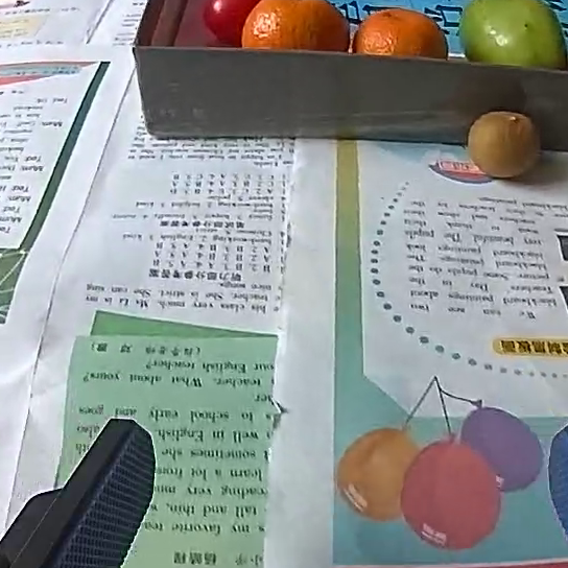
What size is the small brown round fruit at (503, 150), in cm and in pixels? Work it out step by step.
Physical span ≈ 2.5 cm
Edges: (503, 112), (503, 178)
Apparent span = 178 − 112 = 66 px
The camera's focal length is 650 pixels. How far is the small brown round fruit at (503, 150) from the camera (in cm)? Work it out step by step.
Distance = focal length × physical span ÷ apparent span = 650 × 2.5 ÷ 66 = 24.6 cm
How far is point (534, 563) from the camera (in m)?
0.14
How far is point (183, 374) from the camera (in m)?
0.17
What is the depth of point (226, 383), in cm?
17.3
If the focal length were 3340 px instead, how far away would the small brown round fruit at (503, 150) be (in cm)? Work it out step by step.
Distance = focal length × physical span ÷ apparent span = 3340 × 2.5 ÷ 66 = 126.5 cm
